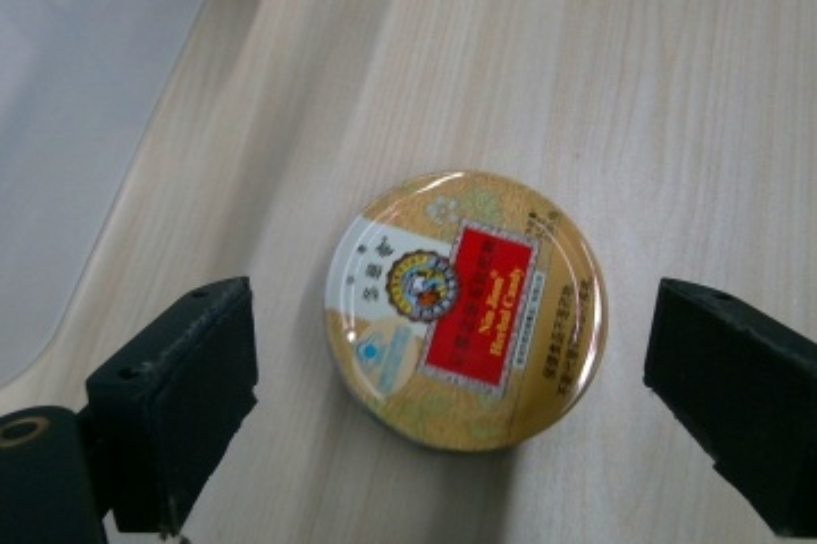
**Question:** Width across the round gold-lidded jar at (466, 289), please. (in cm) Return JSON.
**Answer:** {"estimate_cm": 6.9}

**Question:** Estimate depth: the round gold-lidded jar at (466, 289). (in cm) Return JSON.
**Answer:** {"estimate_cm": 12.2}

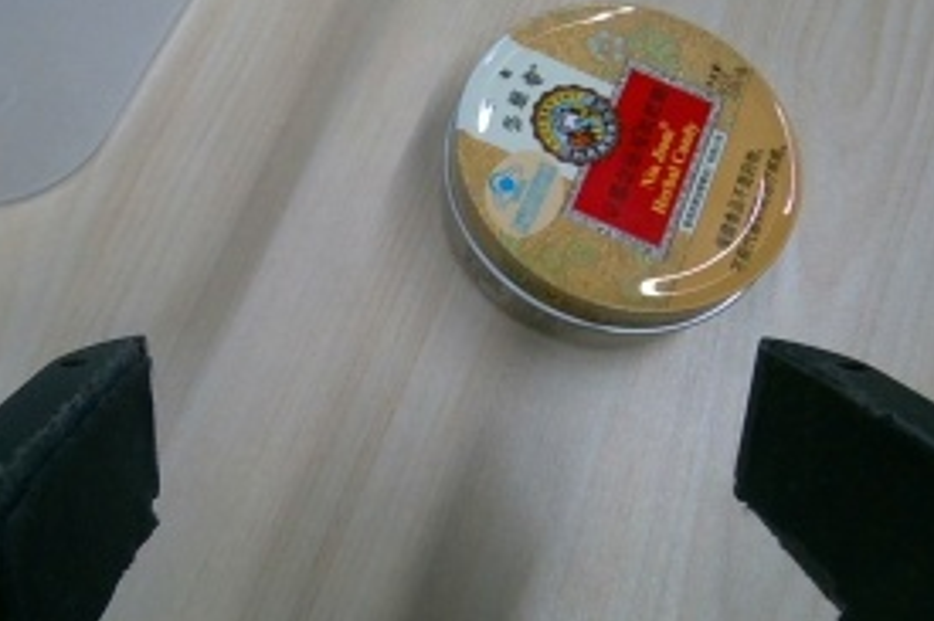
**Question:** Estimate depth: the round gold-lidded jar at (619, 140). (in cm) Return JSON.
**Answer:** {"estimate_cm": 14.7}

